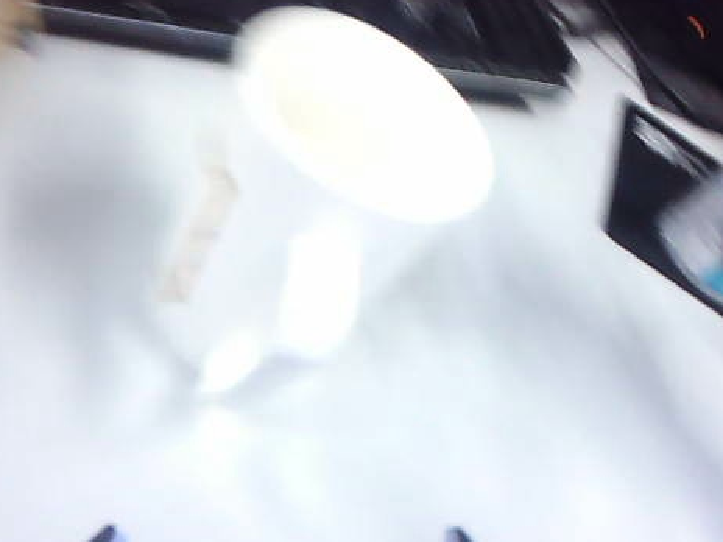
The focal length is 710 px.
Quick one: depth of the white ceramic cup @ (x=324, y=229)? Tell me briefly.
193 millimetres or so.
Quick one: depth of the spot at pixel (x=706, y=80)? Tell me briefly.
688 millimetres or so.
Quick one: depth of the spot at pixel (x=254, y=482)? Tell me briefly.
259 millimetres or so.
